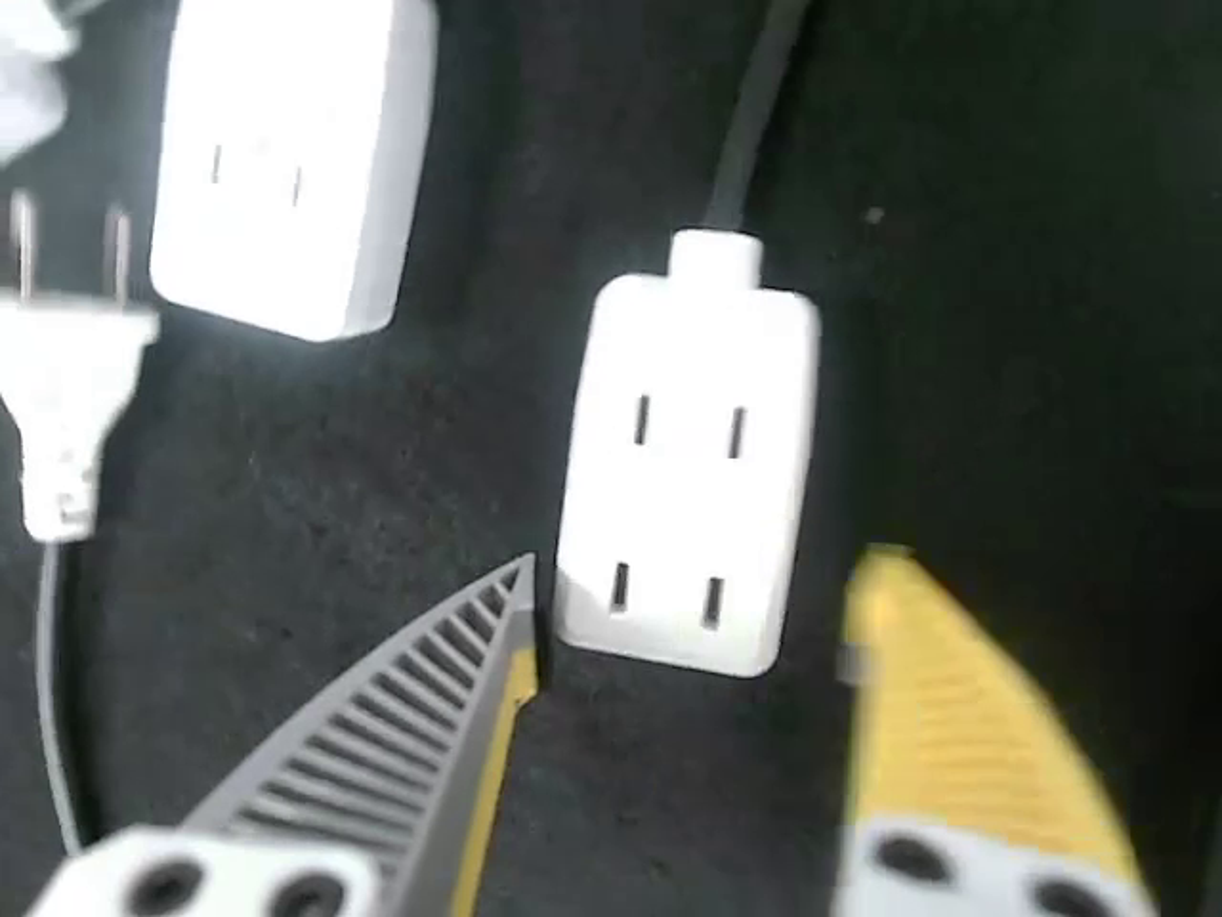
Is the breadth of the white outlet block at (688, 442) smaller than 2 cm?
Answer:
no
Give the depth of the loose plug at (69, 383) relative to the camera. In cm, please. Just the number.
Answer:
13.3
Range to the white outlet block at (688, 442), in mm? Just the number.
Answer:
113
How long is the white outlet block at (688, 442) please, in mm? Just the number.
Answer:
58
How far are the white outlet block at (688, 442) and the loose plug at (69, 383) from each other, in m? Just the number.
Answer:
0.095
